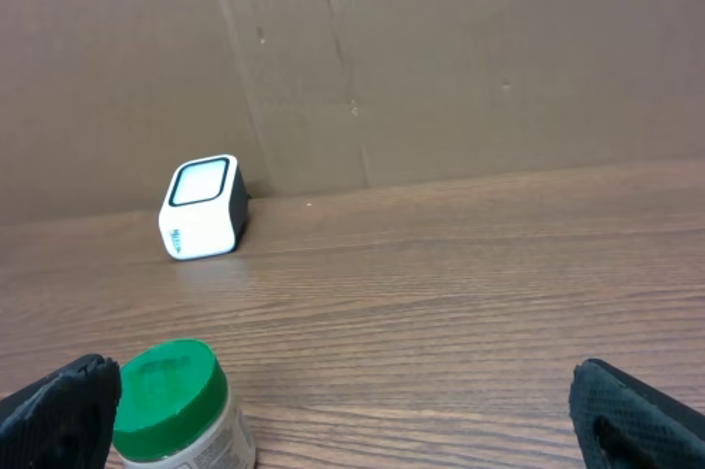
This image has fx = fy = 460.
(1) Which half of the photo should I crop off to keep the jar, left or right?
Solution: right
(2) If I pad the canvas so the jar ends up centred, which side needs no padding, left or right?
Solution: right
(3) A horizontal line sweeps down the photo from the top edge. Which of the white barcode scanner or the jar does it touch first?
Solution: the white barcode scanner
